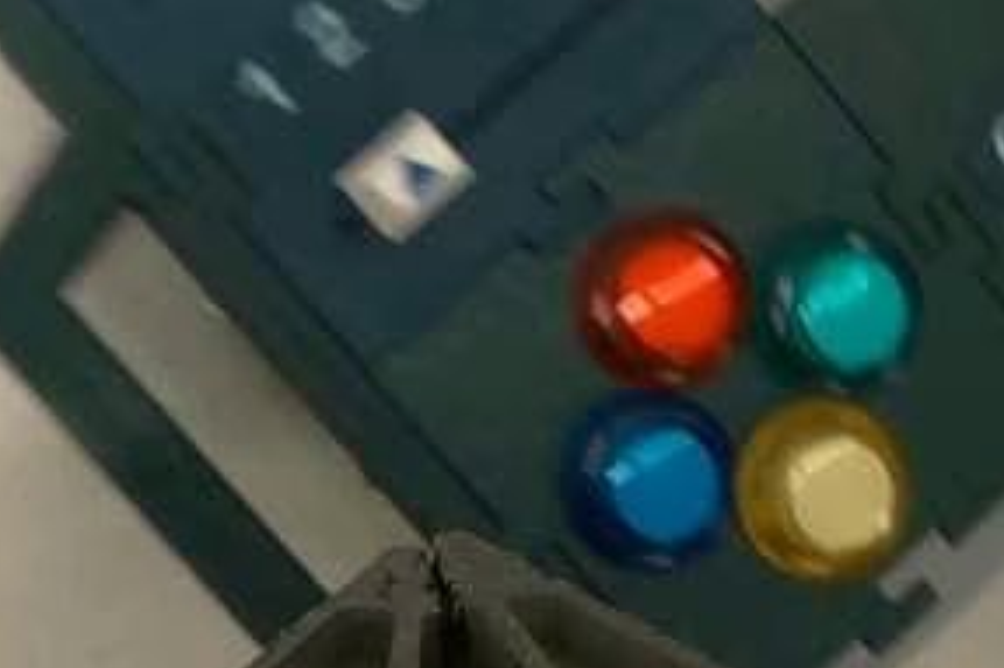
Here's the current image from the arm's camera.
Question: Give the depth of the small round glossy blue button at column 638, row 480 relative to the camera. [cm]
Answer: 27.1 centimetres

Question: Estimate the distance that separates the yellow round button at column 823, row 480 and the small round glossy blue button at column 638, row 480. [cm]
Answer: 3.6 centimetres

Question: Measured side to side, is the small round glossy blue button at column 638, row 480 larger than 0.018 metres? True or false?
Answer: true

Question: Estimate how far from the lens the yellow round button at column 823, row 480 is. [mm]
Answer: 277 millimetres

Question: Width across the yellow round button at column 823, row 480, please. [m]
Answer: 0.032 metres

